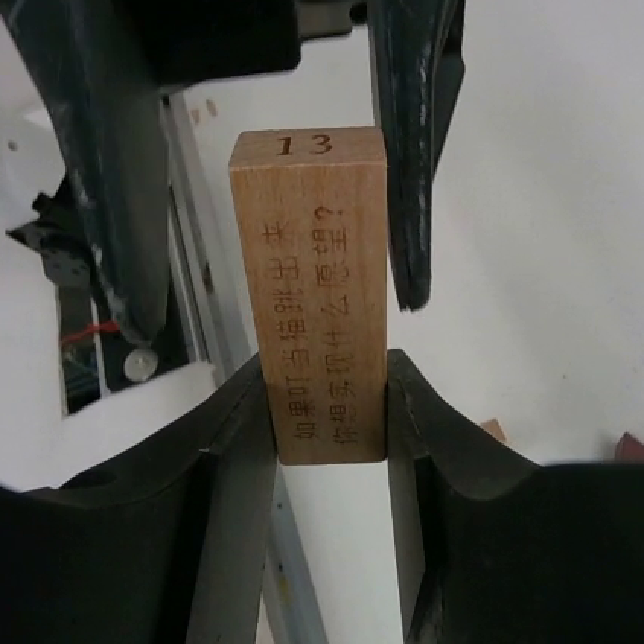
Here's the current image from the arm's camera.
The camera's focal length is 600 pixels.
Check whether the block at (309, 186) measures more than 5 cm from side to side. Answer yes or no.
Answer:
no
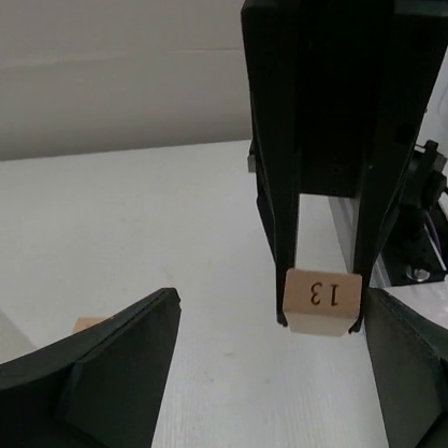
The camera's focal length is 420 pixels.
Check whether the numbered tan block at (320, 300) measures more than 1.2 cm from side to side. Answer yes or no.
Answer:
yes
